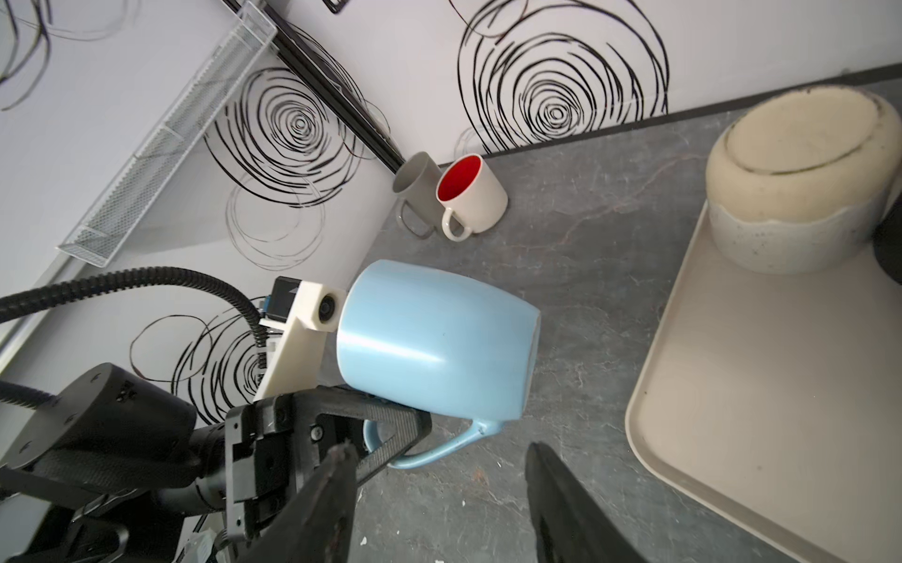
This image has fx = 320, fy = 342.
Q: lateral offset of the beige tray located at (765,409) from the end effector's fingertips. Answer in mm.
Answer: Right by 225 mm.
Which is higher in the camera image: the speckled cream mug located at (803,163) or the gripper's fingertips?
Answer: The speckled cream mug located at (803,163).
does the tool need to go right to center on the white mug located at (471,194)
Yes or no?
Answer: Yes.
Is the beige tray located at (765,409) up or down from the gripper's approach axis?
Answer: Down.
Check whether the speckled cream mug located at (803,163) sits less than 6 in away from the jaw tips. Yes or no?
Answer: No.
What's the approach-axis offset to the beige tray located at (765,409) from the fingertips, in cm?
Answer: Approximately 9.1 cm.
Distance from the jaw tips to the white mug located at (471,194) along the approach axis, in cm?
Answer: Approximately 38.3 cm.
